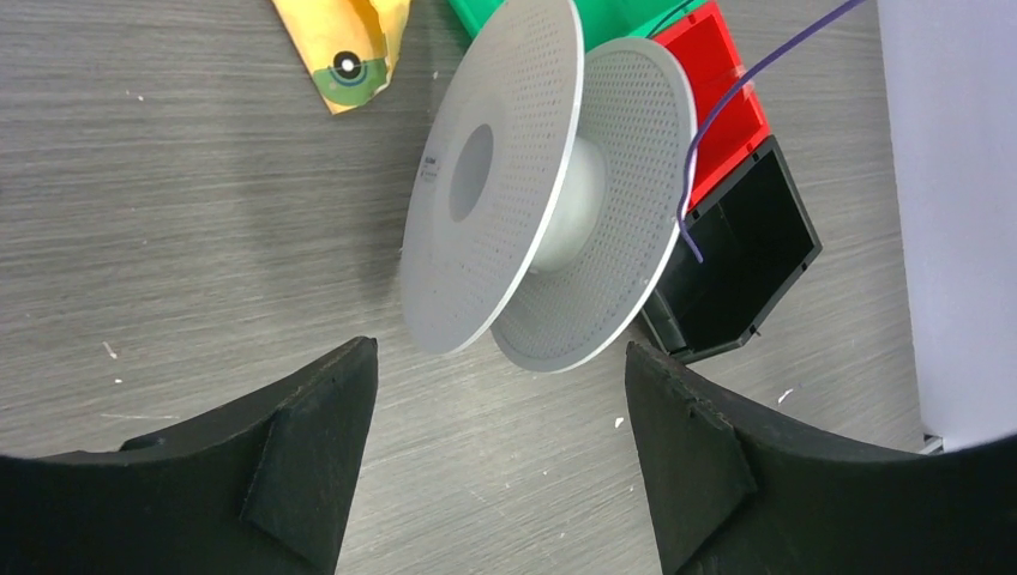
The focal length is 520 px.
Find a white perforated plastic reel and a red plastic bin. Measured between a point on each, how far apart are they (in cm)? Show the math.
White perforated plastic reel: pixel (573, 306), depth ≈ 27.5 cm
Red plastic bin: pixel (697, 41), depth ≈ 42.4 cm
Difference across the image ≈ 24.6 cm
Depth difference = 42.4 - 27.5 = 14.9 cm
Straight-line distance = √(difference across the image² + depth difference²) = √(24.6² + 14.9²) = 28.8 cm
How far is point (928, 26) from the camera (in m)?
0.645
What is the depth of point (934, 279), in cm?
67.8
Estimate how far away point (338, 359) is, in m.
0.120
